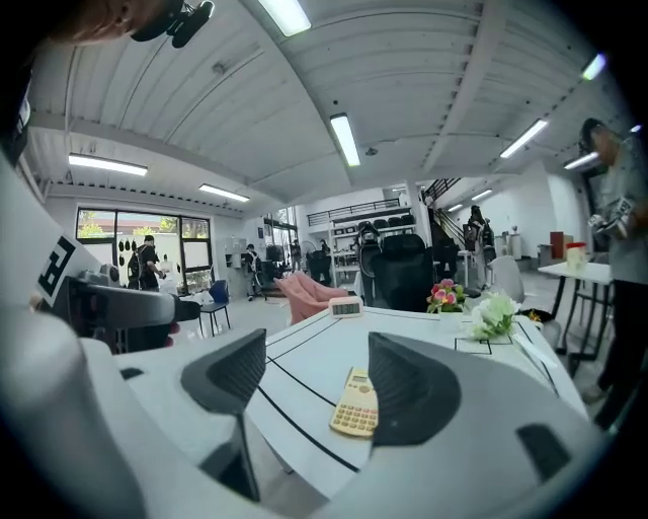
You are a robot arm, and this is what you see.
### distance from camera to the spot at [381, 210]? Use m. Digits only.
3.2

### Tell me the distance between the camera and the spot at [239, 283]. Use m. Digits only.
4.4

### What depth would a depth sensor at the camera report for the spot at [340, 139]? Use m. Digits only.
1.7

### Estimate the camera's range to the spot at [187, 212]. Use m. Digits only.
3.3

### Work out whether the spot at [404, 256] or the spot at [372, 182] is the more distant one.
spot at [372, 182]

### Kindly provide the distance between the spot at [243, 272] and the spot at [187, 212]. Use m. Digits only.
2.4

### The spot at [243, 272] — depth? Use m. Digits only.
4.5

